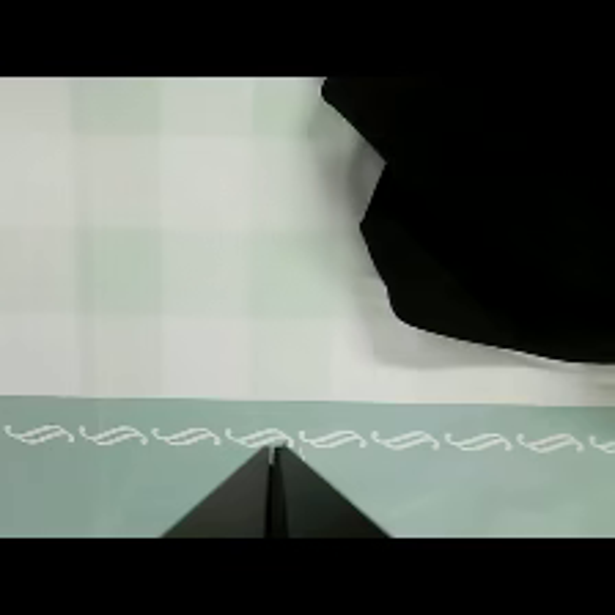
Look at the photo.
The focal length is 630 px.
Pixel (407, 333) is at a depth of 12 in.
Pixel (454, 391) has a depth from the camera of 12 in.
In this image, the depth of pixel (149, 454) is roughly 12 in.
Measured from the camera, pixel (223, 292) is 11 in away.
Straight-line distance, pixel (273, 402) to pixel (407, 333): 3 in.
